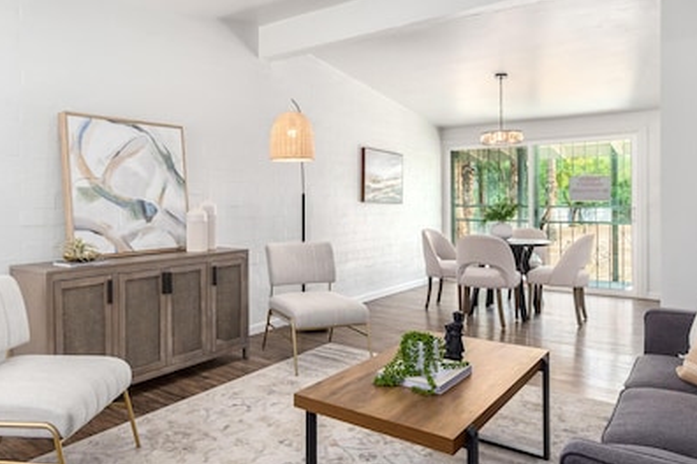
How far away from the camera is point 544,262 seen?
25.6 feet

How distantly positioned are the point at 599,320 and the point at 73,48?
515 cm

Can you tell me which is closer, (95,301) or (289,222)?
(95,301)

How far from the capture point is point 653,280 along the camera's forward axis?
691 cm

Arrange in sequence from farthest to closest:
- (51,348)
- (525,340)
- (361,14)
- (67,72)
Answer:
(525,340) → (361,14) → (67,72) → (51,348)

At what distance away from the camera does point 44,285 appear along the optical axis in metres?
2.84

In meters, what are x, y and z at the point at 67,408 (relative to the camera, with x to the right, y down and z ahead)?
(-1.05, 0.66, 2.00)

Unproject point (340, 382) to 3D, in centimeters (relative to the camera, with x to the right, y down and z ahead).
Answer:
(-4, 61, 233)

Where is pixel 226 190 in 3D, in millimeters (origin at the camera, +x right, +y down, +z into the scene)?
(-1022, -346, 4531)

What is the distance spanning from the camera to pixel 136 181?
3670mm

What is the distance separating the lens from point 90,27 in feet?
11.5

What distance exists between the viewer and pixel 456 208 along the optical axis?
8.42 m

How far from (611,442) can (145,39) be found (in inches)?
144

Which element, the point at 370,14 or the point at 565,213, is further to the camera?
the point at 565,213

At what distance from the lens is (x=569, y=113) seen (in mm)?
7175

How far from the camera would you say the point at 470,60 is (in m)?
5.39

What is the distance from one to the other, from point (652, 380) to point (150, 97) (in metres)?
3.42

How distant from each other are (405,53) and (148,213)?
2.94 m

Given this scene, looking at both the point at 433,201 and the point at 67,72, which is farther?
the point at 433,201

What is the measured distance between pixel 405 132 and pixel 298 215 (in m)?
2.55

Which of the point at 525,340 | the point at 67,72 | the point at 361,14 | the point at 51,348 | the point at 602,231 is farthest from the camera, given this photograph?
the point at 602,231

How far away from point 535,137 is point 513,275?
3.00 meters

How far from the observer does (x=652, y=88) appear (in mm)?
6124
